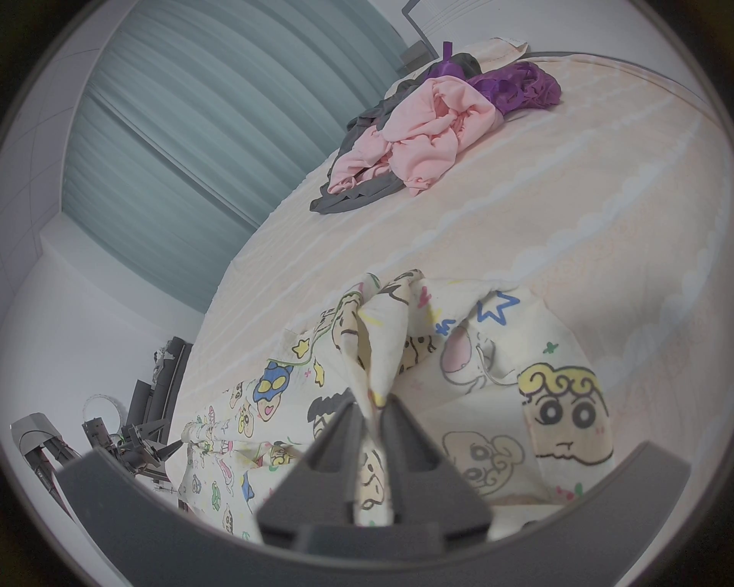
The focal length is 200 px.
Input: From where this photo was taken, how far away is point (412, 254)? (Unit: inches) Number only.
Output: 6.8
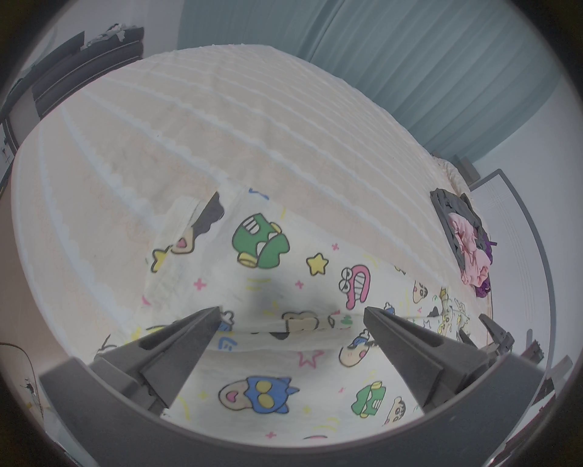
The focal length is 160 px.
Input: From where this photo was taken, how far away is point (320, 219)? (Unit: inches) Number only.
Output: 7.0
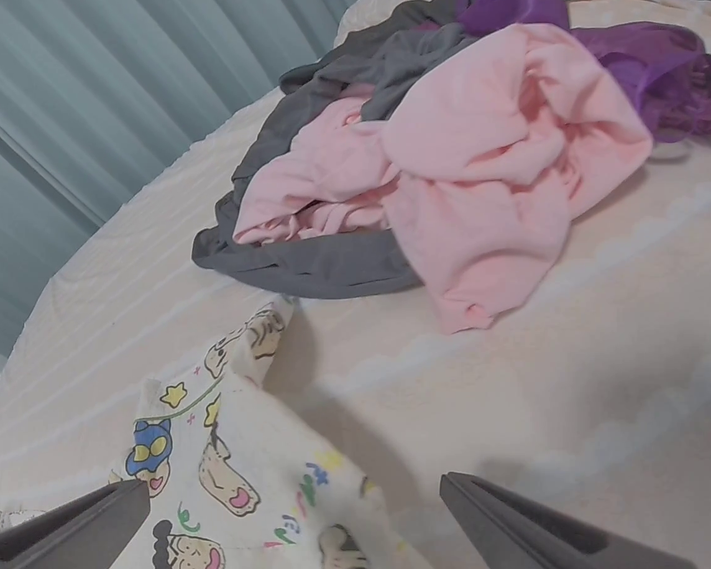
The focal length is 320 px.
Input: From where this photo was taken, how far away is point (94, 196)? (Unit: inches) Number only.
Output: 44.9
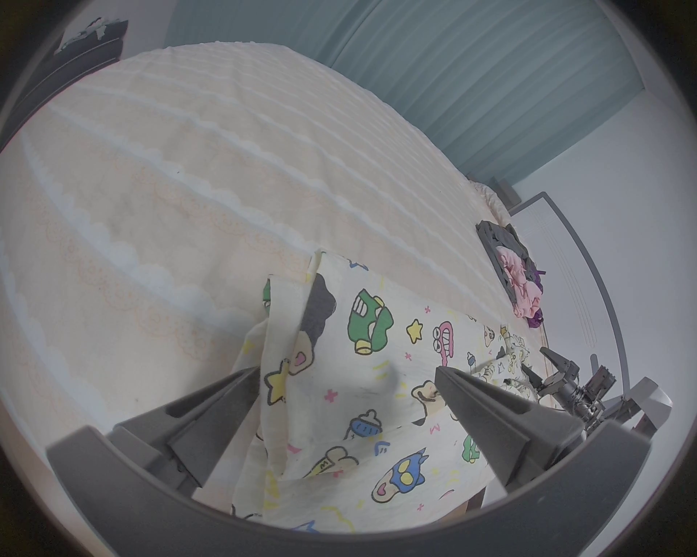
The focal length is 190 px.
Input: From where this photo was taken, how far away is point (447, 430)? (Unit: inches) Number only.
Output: 5.0
